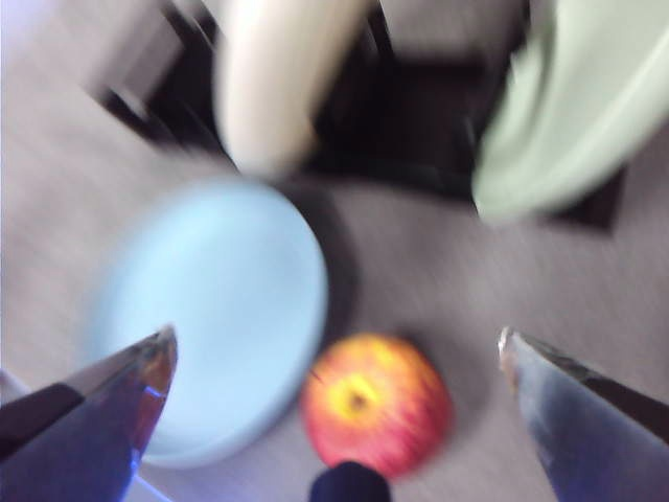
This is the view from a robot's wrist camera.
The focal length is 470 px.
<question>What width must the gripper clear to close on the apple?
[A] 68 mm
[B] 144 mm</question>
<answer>[A] 68 mm</answer>
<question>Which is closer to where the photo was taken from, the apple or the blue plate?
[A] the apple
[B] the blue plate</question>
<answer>[A] the apple</answer>
